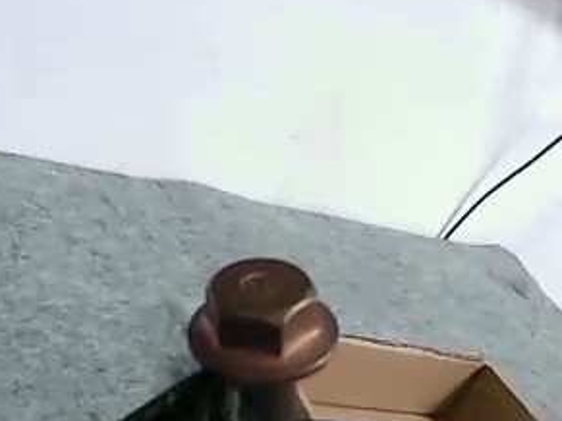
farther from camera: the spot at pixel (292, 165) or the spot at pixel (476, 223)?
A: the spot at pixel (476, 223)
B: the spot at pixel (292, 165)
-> A
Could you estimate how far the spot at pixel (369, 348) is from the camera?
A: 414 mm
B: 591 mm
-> A
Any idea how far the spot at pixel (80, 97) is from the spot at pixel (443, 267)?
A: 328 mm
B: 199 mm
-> A
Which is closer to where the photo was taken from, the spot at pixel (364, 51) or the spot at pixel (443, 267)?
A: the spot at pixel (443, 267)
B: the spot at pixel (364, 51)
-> B
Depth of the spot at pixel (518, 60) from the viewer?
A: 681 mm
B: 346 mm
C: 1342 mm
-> A
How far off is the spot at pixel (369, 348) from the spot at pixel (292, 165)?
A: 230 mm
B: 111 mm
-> A
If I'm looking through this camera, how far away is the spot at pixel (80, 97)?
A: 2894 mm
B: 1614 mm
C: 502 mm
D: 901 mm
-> C
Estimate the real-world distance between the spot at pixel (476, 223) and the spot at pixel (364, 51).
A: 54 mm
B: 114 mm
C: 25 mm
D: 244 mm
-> D
